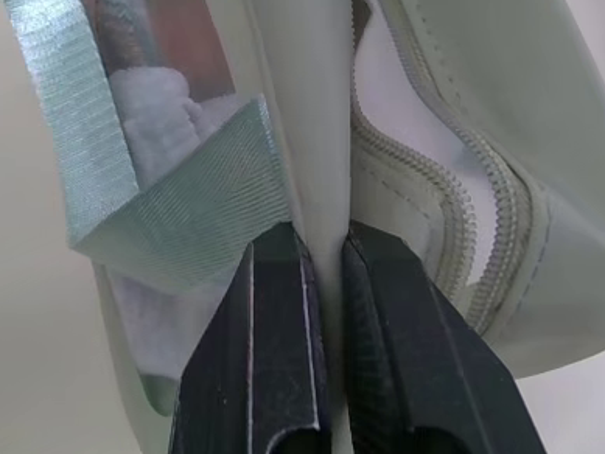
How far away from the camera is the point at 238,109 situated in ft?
0.329

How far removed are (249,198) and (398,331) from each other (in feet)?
0.135

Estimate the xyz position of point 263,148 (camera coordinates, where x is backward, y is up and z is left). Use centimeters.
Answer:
(-9.5, 1.2, 0.6)

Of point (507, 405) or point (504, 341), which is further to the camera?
point (504, 341)

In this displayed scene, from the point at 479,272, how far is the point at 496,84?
0.045 metres

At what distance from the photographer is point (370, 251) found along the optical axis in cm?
8.3

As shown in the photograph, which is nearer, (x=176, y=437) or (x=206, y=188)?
(x=176, y=437)

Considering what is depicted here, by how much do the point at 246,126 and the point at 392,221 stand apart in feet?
0.091

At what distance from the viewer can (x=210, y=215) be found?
0.109 meters

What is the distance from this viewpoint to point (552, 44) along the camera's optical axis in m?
0.125

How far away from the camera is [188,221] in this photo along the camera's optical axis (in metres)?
0.114

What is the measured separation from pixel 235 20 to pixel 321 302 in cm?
4.8

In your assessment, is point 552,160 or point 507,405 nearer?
point 507,405

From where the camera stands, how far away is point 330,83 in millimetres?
94

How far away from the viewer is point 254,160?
0.097 meters

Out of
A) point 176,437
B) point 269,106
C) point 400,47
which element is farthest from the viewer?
point 400,47

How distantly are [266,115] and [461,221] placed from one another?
0.115 ft

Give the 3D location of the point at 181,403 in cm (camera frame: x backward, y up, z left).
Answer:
(-6.3, -1.8, 1.2)

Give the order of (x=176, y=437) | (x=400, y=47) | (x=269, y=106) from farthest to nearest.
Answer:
(x=400, y=47) > (x=269, y=106) > (x=176, y=437)

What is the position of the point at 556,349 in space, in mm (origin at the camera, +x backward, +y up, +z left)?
(-108, -21, -43)

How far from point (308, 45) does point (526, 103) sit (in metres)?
0.051

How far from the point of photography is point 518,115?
4.77 inches

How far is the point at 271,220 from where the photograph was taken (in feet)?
0.326
